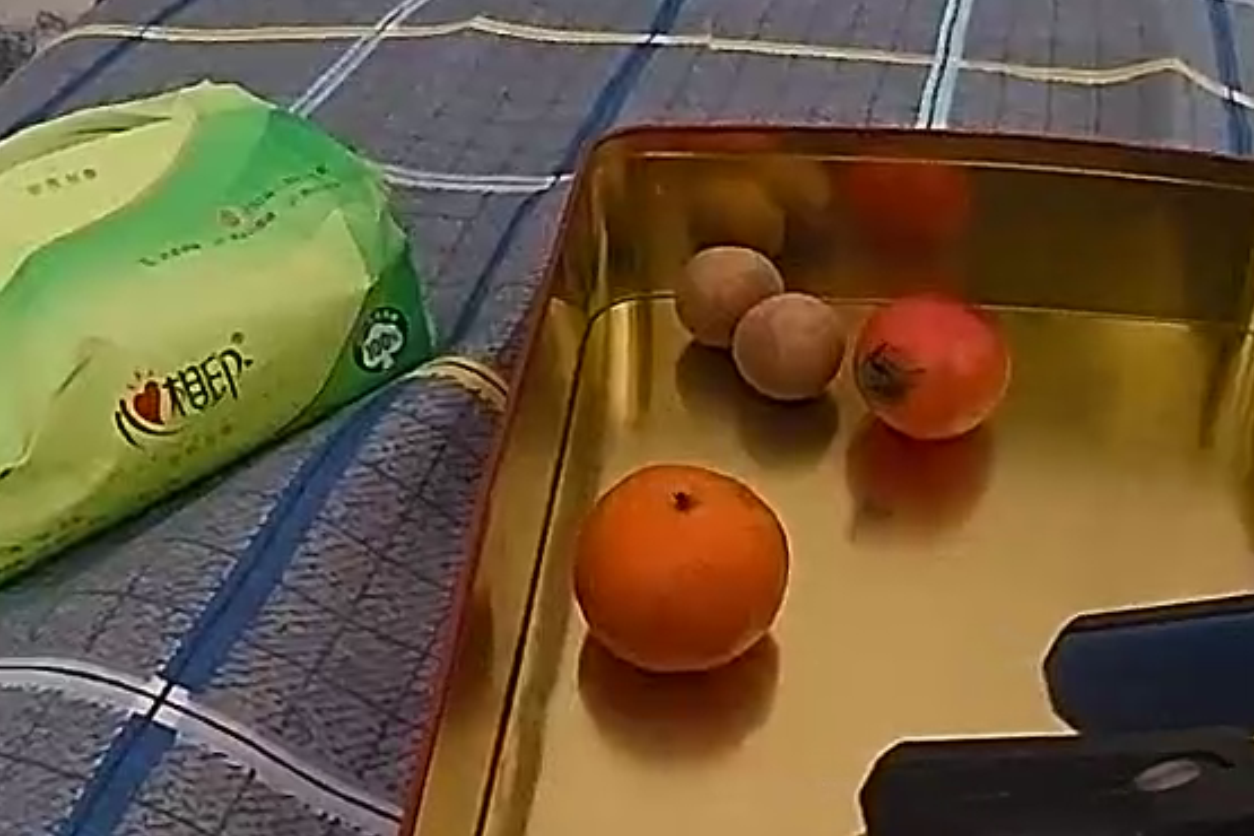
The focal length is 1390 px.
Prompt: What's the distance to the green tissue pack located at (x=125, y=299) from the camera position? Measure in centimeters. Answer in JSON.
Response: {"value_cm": 28.3}

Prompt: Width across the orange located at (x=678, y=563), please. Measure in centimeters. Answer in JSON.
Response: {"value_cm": 3.7}

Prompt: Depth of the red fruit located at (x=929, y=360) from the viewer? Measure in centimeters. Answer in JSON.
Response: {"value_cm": 27.1}

